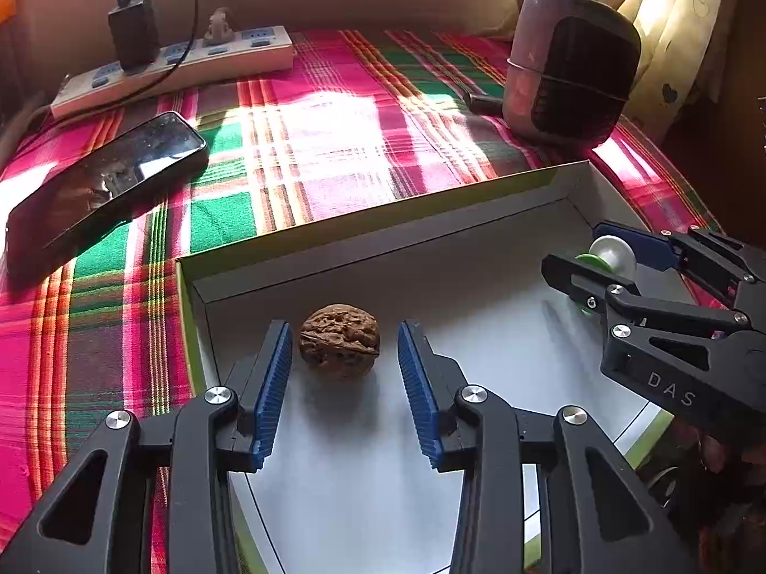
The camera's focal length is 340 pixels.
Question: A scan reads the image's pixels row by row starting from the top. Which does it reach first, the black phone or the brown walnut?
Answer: the black phone

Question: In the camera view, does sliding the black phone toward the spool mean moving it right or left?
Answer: right

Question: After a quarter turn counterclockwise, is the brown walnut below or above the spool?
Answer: below

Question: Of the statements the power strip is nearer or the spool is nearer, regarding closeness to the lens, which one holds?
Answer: the spool is nearer

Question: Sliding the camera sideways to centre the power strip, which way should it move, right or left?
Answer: left

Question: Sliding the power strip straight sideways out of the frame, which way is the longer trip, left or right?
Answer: right

